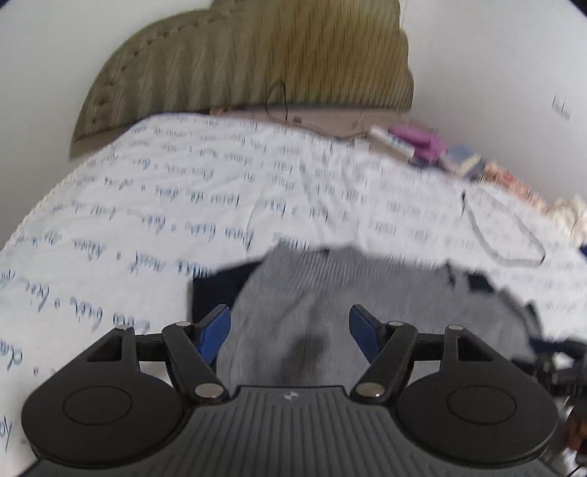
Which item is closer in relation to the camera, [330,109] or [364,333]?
[364,333]

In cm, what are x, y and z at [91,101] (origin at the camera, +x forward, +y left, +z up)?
(47.6, 49.3, 35.1)

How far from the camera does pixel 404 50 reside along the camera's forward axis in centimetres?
131.6

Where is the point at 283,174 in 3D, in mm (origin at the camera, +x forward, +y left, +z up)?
(432, 11, 109)

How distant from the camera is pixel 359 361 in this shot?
19.5 cm

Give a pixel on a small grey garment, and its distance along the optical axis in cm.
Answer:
[330,294], 25.1 cm

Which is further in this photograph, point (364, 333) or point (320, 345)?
point (320, 345)

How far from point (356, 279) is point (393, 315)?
55 millimetres

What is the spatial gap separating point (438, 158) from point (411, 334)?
0.979 metres

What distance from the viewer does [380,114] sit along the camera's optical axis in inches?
53.86

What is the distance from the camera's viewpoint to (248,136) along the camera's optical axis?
0.509 m

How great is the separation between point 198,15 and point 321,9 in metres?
0.511

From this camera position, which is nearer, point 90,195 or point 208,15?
point 90,195

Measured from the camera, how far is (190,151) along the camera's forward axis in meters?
0.424

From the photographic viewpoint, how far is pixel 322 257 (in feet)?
0.970

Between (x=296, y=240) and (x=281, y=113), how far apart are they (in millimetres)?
786

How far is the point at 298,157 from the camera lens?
49.4 centimetres

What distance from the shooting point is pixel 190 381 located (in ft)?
0.200

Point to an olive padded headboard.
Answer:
(257,62)
